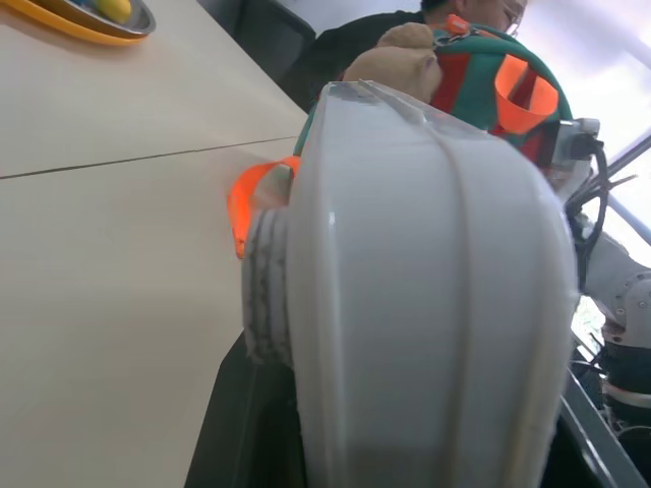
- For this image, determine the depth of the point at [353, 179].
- The depth is 0.065 m.
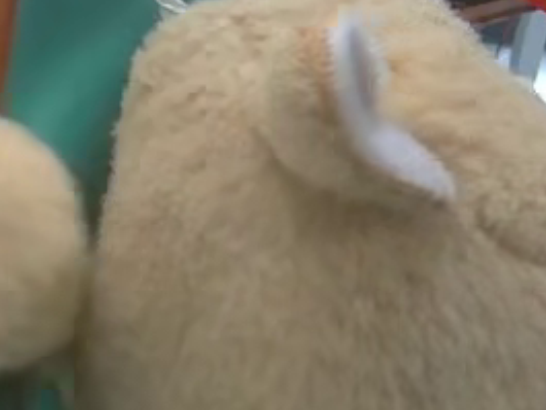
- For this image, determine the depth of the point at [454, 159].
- The depth is 0.074 m.
